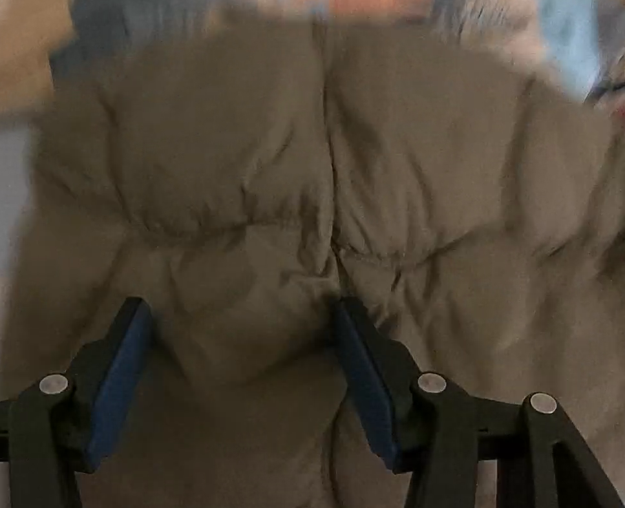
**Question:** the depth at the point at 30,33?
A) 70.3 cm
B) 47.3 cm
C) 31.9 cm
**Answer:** C

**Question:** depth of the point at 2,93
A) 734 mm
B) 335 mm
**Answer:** B

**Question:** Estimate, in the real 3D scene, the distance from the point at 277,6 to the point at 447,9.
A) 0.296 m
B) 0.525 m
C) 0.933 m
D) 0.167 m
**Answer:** A

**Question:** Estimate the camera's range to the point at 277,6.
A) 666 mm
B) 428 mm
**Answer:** B

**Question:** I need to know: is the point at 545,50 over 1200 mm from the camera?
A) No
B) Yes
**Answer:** A

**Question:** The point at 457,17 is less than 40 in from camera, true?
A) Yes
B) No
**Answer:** A

